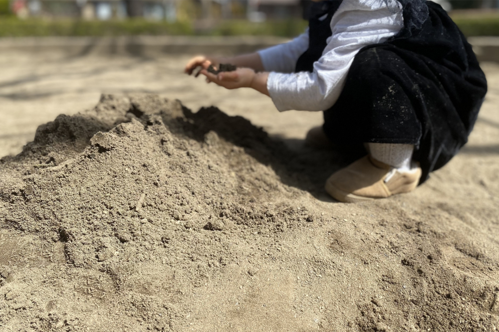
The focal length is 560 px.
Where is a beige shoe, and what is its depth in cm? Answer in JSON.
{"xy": [370, 181], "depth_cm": 89.6}
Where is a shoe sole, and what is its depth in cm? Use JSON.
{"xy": [357, 198], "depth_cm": 88.3}
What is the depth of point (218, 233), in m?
0.760
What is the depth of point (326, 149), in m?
1.108
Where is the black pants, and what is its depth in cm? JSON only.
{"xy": [412, 93], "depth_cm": 83.4}
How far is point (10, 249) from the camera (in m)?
0.717
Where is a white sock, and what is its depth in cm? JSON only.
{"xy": [392, 154], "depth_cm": 88.5}
